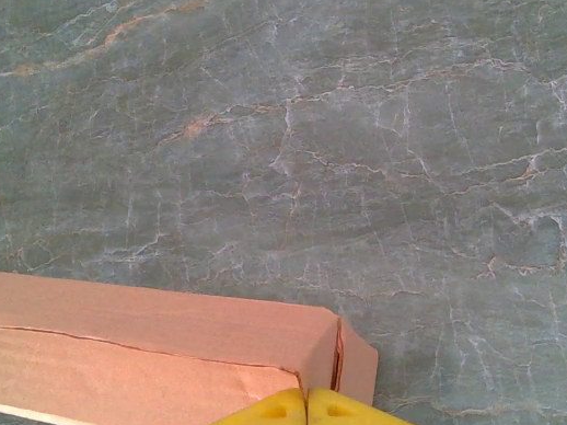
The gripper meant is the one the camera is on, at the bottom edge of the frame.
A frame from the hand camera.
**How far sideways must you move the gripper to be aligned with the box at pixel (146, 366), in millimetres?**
left by 43 millimetres

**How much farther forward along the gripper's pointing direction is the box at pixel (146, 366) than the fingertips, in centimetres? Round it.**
2 centimetres

